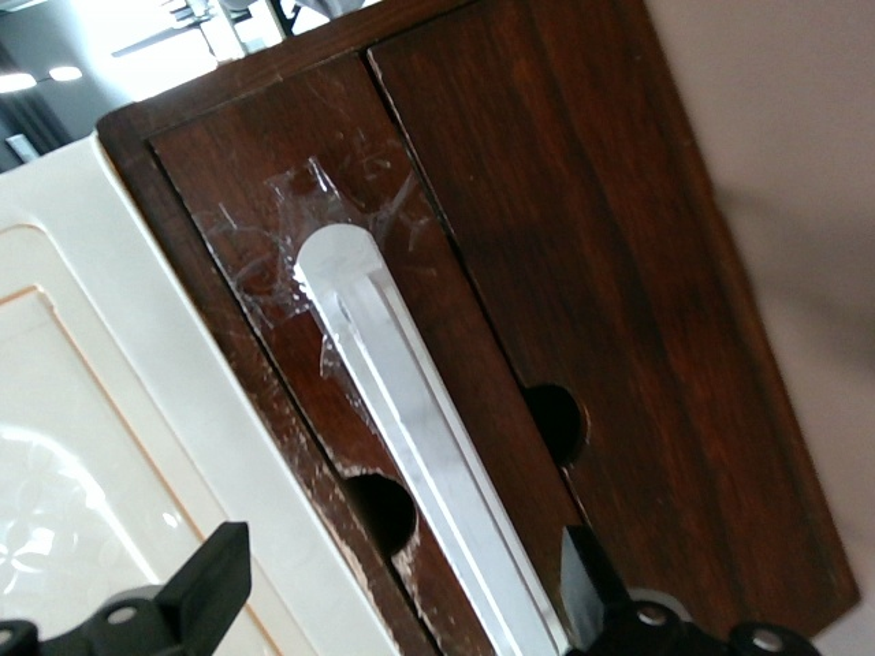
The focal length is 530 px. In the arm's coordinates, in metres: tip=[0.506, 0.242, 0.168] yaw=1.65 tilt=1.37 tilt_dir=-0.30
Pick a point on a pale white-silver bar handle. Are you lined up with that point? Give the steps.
Pale white-silver bar handle: pixel (345, 276)
Spot straight below the gripper: (853, 247)
Error right in the picture ≈ -0.078 m
Error up in the picture ≈ -0.005 m
Picture right, in the arm's axes = (cos(yaw), sin(yaw)) = (cos(1.65), sin(1.65)) = (-0.079, 0.997)
Picture up, in the arm's axes = (-sin(yaw), cos(yaw)) = (-0.997, -0.079)
Move = error right × picture right + error up × picture up = -0.078 × (-0.079, 0.997) + (-0.005) × (-0.997, -0.079) = (0.011, -0.077) m
Target = tip + move = (0.506, 0.242) + (0.011, -0.077) = (0.517, 0.165) m
Distance to move = √(0.011² + (-0.077)²) = 0.078 m
Lined up (within 0.02 m)? 0.078 ≥ 0.02, so no
